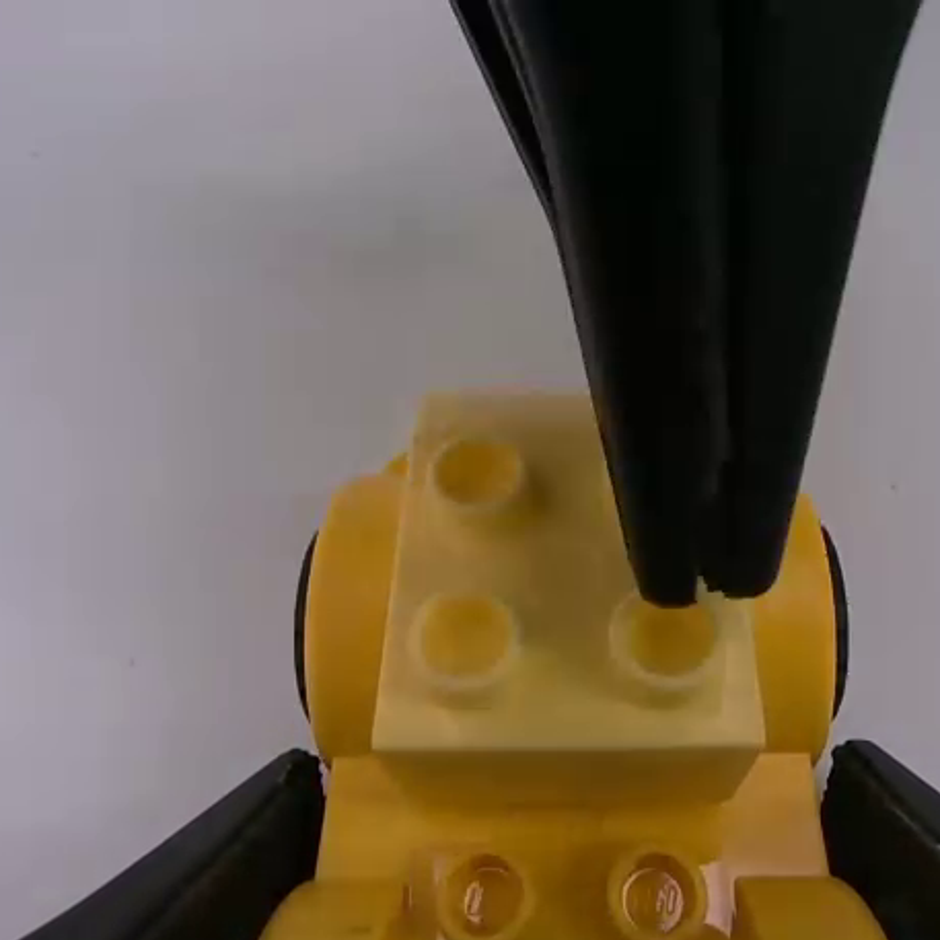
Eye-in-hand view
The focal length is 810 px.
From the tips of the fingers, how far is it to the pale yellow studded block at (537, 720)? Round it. 3 centimetres
